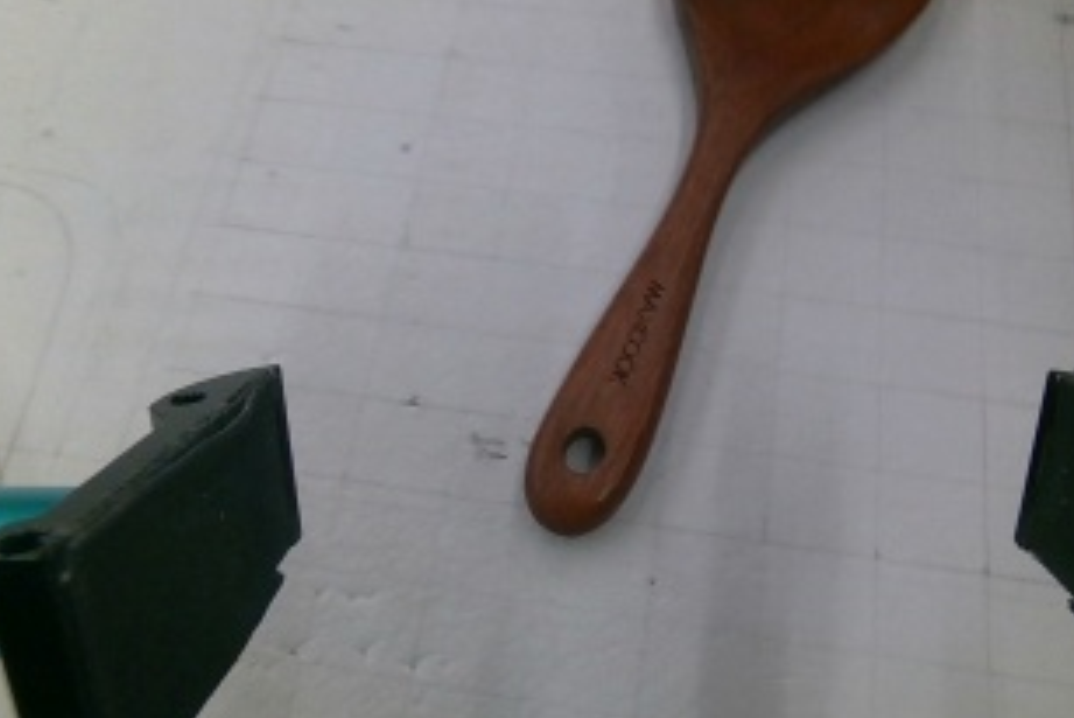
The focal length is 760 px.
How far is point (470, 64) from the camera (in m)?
0.209
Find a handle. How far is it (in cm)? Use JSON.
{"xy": [592, 436], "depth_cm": 16.4}
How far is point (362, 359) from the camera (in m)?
0.182
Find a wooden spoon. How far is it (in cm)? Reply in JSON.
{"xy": [795, 1], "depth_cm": 19.4}
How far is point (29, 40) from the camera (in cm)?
21.4
